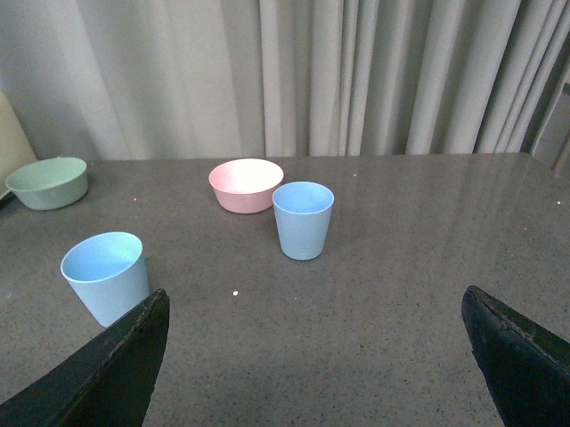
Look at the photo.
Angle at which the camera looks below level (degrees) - 32°
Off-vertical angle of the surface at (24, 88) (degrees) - 4°
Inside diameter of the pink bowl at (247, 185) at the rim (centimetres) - 12.2 cm
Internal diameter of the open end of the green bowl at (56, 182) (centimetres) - 11.7 cm
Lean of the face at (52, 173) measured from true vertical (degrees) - 55°
